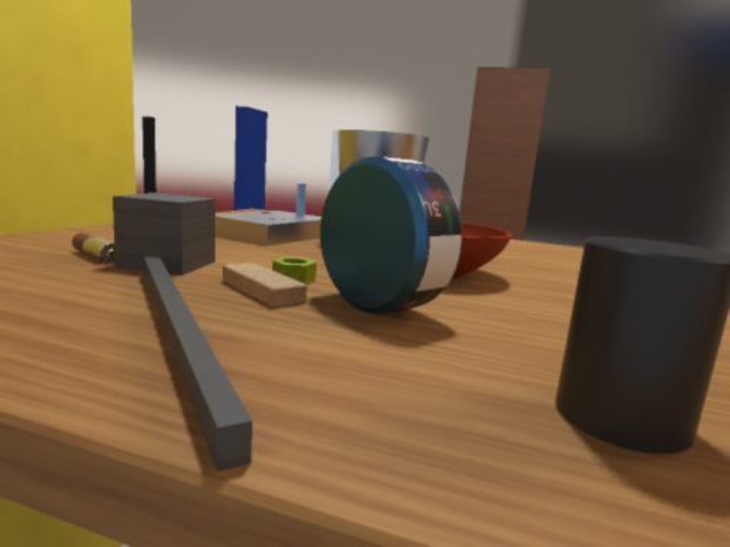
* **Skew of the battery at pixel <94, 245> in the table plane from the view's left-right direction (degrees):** 40
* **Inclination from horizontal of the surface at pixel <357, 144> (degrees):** 83
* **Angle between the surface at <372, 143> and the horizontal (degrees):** 83
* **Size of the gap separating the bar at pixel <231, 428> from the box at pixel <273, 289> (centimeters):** 3.5
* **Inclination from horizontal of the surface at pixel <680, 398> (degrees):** 90
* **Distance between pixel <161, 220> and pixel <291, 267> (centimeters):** 8.9
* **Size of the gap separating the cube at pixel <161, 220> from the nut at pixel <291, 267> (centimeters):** 5.6
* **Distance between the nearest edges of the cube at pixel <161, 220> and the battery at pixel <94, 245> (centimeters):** 0.6
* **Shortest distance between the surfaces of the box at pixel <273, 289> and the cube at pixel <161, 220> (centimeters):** 3.0
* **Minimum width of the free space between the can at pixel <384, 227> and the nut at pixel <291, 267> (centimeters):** 2.4
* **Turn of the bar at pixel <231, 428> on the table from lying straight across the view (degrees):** 61
